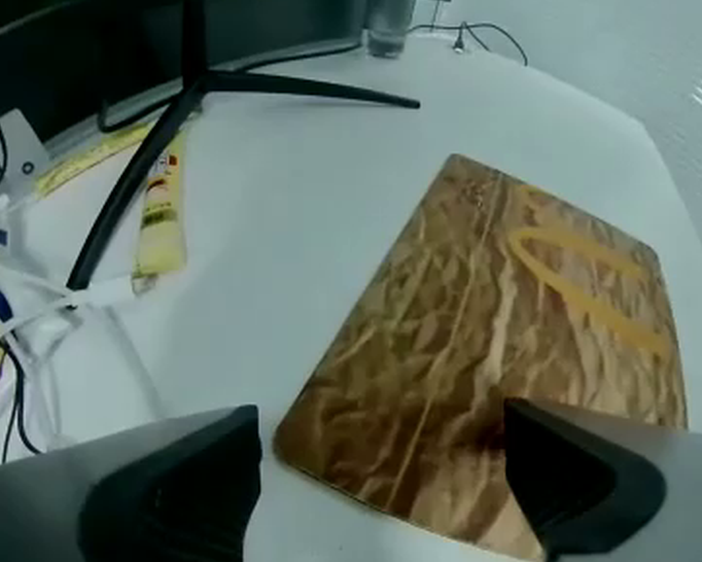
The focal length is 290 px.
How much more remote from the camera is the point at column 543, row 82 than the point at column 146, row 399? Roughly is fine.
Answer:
0.36 m
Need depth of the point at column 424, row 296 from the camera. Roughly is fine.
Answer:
0.14 m
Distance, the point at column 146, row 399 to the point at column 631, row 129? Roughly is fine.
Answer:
0.79 m
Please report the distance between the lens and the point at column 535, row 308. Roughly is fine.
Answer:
0.14 m
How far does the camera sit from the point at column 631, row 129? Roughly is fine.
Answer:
0.39 m
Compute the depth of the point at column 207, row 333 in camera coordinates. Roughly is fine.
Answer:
0.12 m
